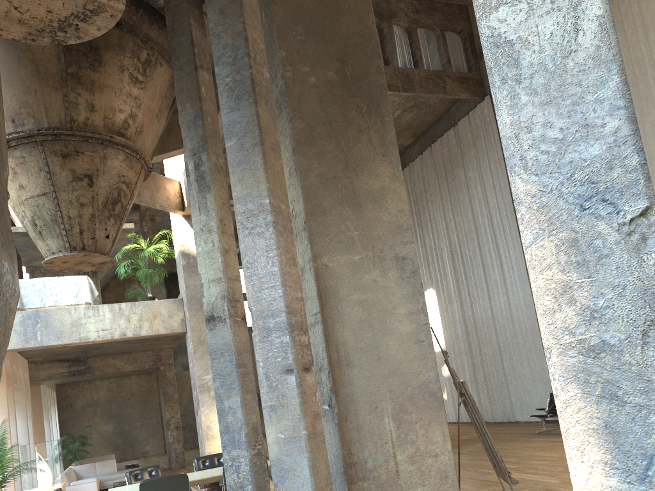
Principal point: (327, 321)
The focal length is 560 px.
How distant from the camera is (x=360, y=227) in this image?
17.1 ft

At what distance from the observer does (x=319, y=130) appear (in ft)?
17.2

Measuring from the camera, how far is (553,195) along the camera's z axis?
1479mm

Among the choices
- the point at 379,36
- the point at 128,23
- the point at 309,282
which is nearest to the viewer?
the point at 309,282

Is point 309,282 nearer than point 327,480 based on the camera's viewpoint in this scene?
No

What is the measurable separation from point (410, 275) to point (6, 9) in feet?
12.0

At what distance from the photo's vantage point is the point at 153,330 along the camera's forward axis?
11427 mm

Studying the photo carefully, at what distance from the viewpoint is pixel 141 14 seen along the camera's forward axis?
6.44 m

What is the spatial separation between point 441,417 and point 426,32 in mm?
15776

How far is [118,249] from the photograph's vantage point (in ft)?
48.4

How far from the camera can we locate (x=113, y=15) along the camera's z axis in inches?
112

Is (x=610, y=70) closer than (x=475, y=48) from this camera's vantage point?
Yes

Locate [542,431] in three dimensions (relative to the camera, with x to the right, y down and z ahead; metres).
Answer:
(4.86, 2.50, 12.73)

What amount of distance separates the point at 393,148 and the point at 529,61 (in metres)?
4.11

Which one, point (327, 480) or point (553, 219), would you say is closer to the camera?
point (553, 219)

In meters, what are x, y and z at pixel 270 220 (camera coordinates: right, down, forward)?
(-0.42, -0.74, 4.10)

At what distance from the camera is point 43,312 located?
1075cm

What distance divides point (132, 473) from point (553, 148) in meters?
8.87

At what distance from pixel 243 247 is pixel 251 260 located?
124 millimetres

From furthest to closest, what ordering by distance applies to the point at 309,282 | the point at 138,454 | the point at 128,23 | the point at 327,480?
the point at 138,454
the point at 128,23
the point at 309,282
the point at 327,480

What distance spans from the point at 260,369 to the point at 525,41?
9.70 ft

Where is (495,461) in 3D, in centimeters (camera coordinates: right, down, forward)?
(164, 137, 550)

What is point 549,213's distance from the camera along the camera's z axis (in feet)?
4.86
